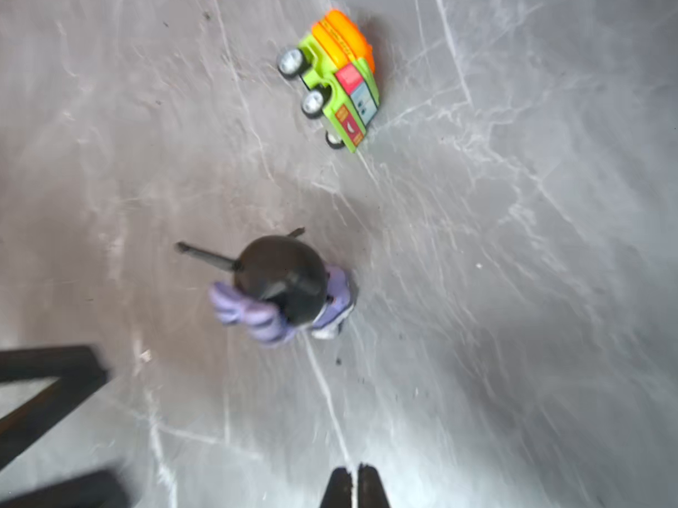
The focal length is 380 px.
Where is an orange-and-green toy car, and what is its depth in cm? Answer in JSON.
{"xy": [333, 63], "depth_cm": 15.7}
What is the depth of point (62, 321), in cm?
24.6
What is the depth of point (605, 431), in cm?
12.2
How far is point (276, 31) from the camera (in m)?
0.21
